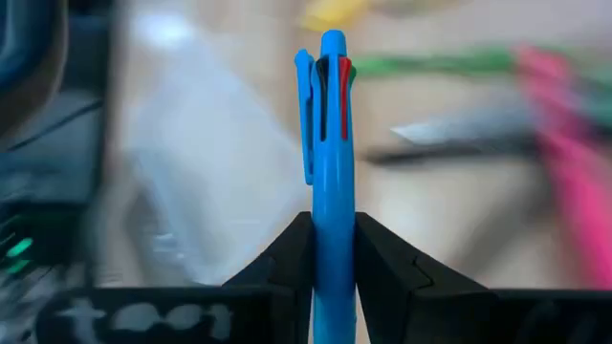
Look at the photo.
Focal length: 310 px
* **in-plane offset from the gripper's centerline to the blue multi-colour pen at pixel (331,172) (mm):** 3 to the left, then 25 up
